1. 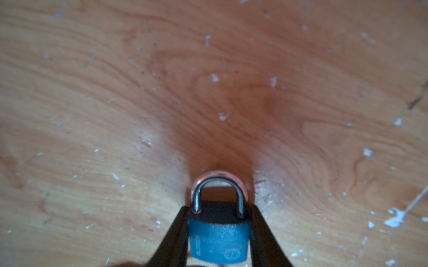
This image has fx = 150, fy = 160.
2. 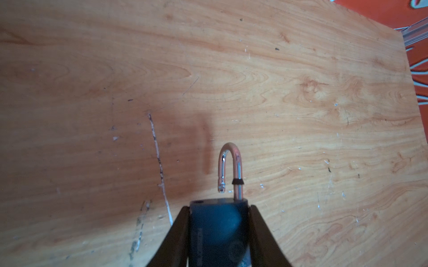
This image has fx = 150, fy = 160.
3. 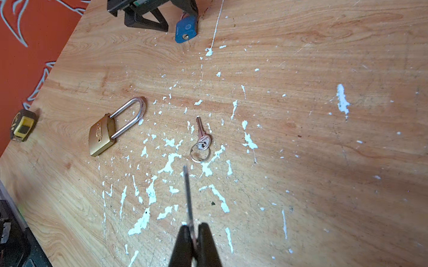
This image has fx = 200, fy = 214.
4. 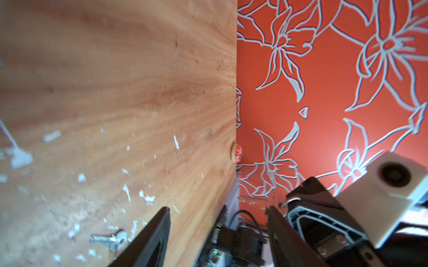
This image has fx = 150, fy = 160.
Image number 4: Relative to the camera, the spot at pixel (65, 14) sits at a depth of 12.1 centimetres.
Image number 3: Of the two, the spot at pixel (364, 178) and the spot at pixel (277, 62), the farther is the spot at pixel (277, 62).
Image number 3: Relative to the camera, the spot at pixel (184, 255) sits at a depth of 7.5 centimetres.
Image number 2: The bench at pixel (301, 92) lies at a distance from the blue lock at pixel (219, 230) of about 18.6 centimetres.
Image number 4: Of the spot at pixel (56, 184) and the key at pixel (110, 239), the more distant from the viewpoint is the key at pixel (110, 239).
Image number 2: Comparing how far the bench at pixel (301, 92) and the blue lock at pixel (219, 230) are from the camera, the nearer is the blue lock.
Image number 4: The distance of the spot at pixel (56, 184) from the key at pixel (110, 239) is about 8.9 centimetres.
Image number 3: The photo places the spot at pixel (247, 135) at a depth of 22.2 centimetres.
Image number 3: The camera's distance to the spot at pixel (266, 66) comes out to 24.0 centimetres.
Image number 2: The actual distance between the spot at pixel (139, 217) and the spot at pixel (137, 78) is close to 10.3 centimetres.
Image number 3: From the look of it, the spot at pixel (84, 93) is 41.4 centimetres from the camera.
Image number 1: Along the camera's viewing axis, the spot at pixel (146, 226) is 10.7 centimetres out.
